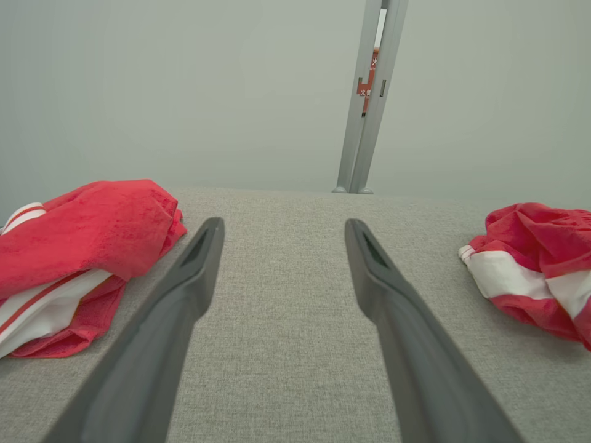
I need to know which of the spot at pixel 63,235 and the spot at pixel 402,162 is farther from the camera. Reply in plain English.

For the spot at pixel 63,235 versus the spot at pixel 402,162, the deeper object is the spot at pixel 402,162.

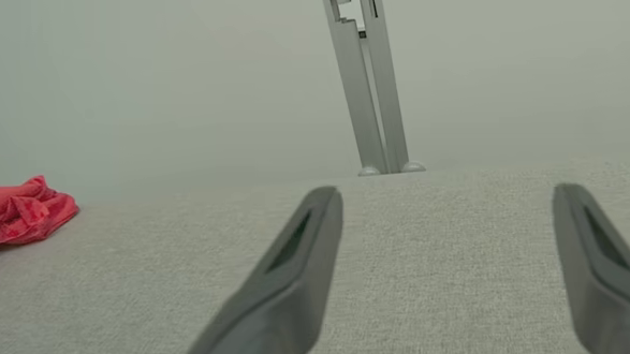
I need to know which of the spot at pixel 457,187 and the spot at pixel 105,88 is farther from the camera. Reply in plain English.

For the spot at pixel 457,187 versus the spot at pixel 105,88, the deeper object is the spot at pixel 105,88.

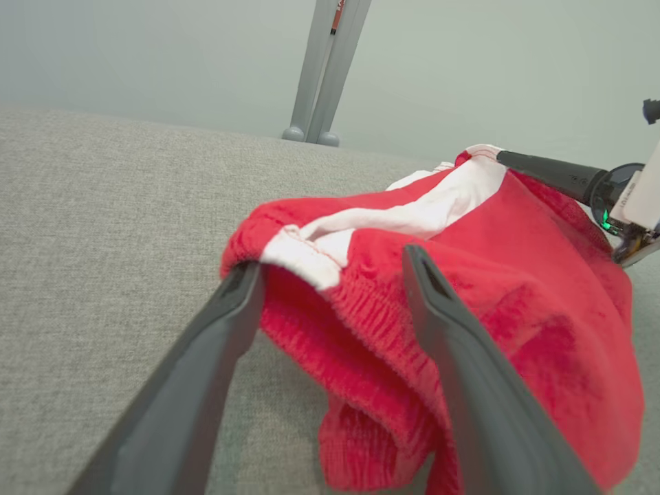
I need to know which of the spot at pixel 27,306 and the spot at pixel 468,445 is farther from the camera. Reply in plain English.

For the spot at pixel 27,306 versus the spot at pixel 468,445, the deeper object is the spot at pixel 27,306.

